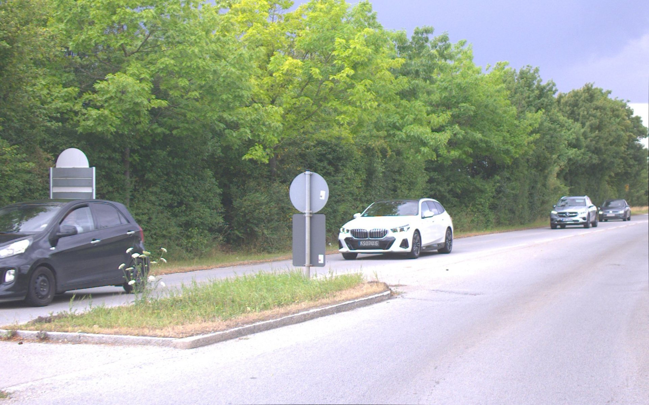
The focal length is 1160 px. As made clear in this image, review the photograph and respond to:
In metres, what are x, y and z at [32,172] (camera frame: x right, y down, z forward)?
(-5.40, -0.48, 21.56)

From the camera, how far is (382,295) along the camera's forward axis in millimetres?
15518

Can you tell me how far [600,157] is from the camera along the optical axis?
79.2 m

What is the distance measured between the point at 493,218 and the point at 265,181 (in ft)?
73.6

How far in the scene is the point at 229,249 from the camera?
30.6 m

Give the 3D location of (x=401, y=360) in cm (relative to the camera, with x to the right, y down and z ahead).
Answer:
(68, 138, 988)

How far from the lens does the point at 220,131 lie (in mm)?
29905

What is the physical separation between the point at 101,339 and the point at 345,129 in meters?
25.8

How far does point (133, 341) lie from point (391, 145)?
2986 centimetres

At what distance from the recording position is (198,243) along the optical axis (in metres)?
28.9

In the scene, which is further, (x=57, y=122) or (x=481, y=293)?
(x=57, y=122)

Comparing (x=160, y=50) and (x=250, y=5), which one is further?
(x=250, y=5)

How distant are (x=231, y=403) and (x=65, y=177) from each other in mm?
16934

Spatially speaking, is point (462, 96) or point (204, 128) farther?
point (462, 96)

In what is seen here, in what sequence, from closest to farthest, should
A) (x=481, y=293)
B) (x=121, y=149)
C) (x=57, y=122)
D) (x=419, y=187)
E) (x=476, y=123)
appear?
(x=481, y=293)
(x=57, y=122)
(x=121, y=149)
(x=419, y=187)
(x=476, y=123)

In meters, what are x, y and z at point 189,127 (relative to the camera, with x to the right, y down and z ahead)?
(-3.14, -1.66, 27.36)

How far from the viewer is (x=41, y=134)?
24.0 metres

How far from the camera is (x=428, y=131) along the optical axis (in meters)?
41.1

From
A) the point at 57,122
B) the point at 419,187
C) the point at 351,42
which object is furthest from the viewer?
the point at 419,187

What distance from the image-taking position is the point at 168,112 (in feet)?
94.1

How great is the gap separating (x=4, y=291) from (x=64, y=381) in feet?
23.3

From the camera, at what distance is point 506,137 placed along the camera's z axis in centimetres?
5278

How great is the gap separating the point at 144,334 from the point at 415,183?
34737 mm
